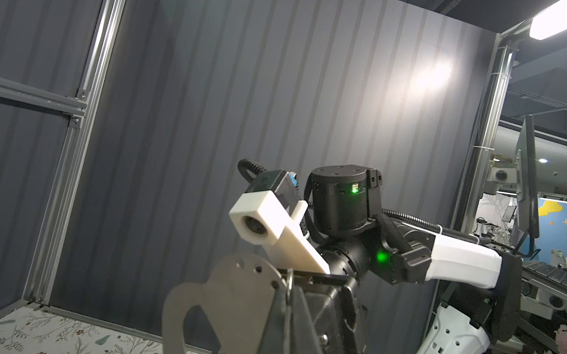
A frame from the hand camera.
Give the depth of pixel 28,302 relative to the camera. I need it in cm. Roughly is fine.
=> approx. 65 cm
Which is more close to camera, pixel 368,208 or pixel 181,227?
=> pixel 368,208
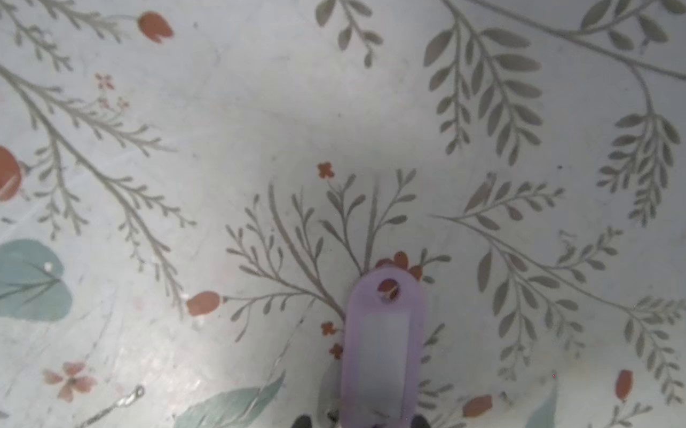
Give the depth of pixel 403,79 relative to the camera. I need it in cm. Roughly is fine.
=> approx. 9 cm
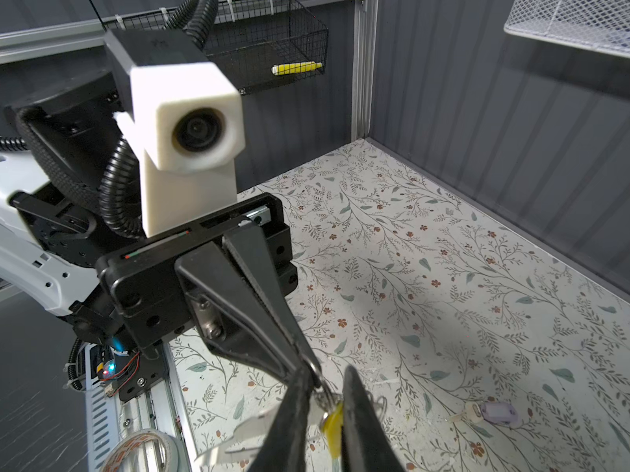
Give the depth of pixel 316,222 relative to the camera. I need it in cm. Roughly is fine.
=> approx. 65 cm
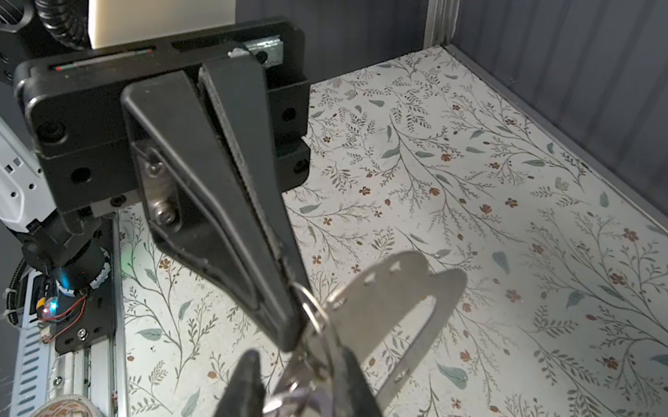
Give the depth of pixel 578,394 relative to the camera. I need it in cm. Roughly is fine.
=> approx. 50 cm
